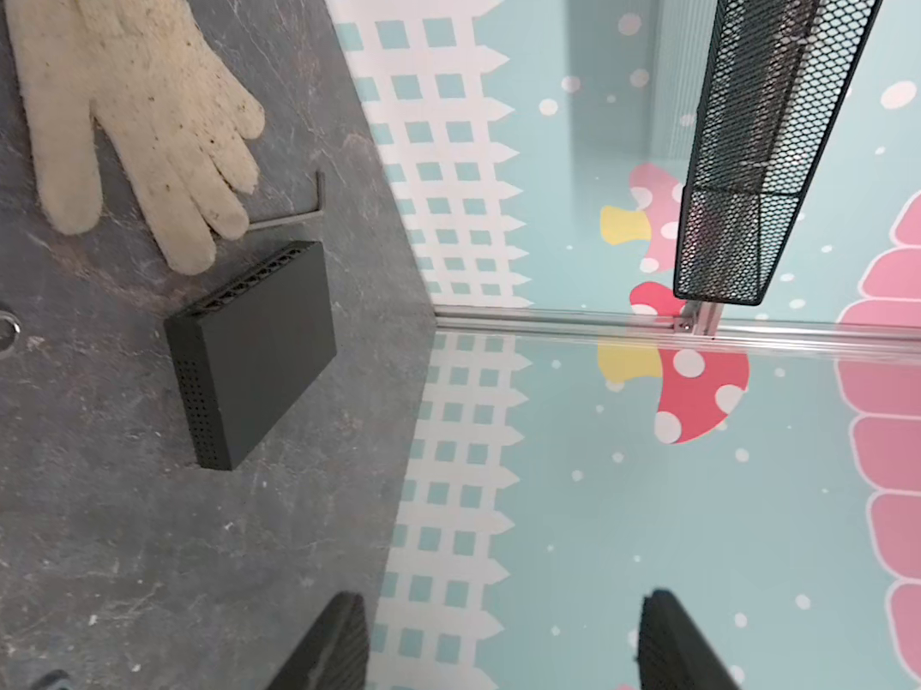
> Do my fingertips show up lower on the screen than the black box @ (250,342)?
yes
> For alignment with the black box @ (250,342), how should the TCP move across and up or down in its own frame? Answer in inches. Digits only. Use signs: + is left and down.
[+6.5, +4.4]
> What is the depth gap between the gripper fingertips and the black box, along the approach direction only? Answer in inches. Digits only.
10.9
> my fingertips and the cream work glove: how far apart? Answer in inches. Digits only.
12.7
